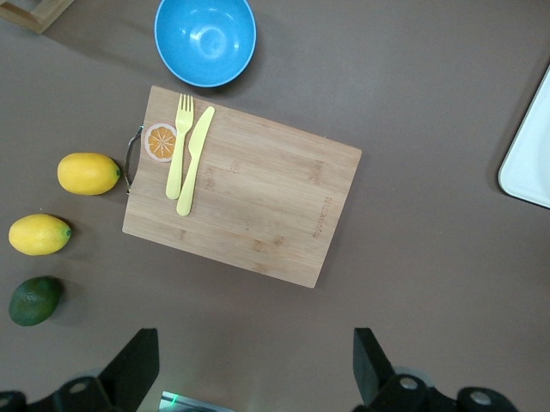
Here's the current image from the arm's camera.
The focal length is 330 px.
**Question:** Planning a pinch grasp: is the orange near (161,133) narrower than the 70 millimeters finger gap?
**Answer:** Yes.

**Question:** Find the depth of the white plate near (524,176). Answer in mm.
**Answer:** I'd estimate 514 millimeters.

